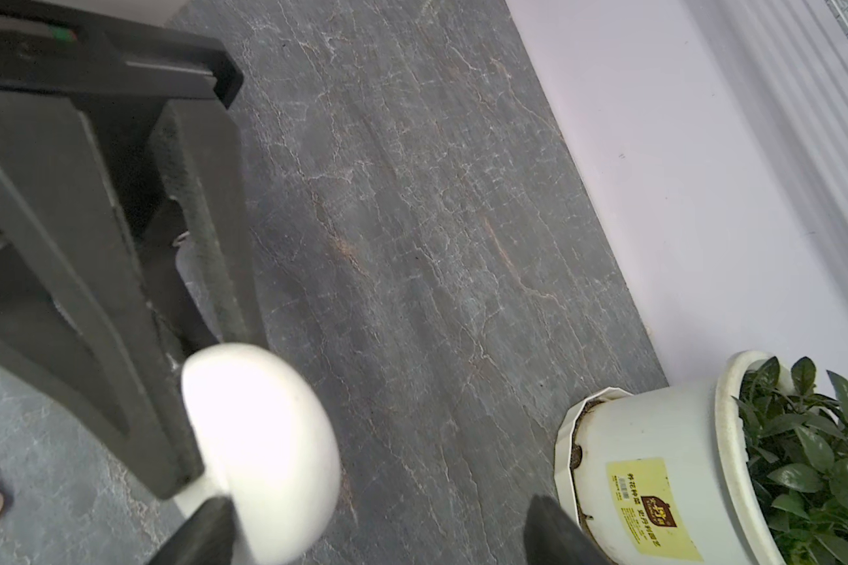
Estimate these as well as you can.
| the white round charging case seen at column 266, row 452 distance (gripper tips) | 3.2 centimetres |
